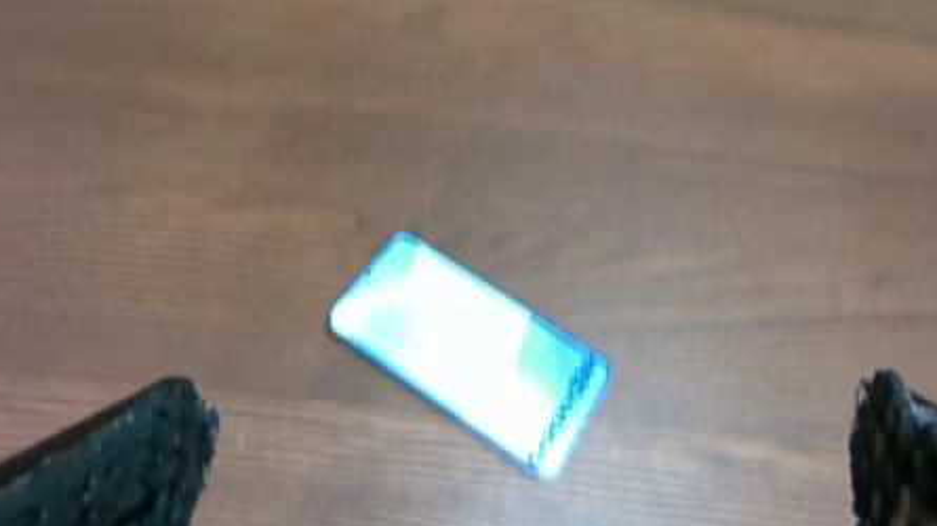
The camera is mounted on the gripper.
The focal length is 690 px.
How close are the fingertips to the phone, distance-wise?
12.4 inches

